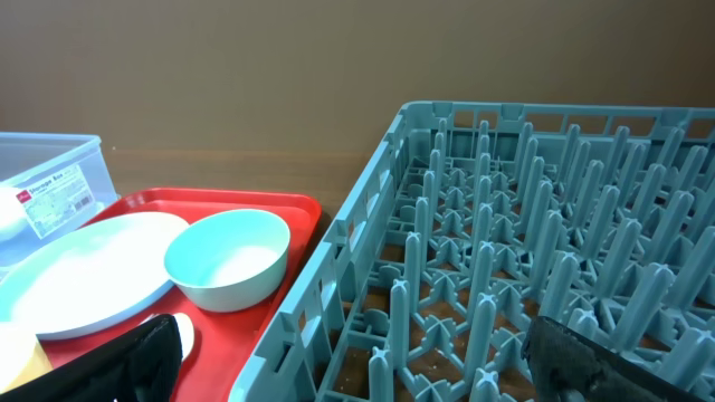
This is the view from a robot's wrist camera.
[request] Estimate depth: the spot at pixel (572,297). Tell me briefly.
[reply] Its depth is about 12.3 inches.
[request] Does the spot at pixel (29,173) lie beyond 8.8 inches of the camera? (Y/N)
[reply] Y.
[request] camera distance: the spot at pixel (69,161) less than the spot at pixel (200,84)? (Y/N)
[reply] Y.
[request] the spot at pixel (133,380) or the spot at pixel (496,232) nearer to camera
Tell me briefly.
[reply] the spot at pixel (133,380)
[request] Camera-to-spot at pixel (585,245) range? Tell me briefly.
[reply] Maybe 13.7 inches.
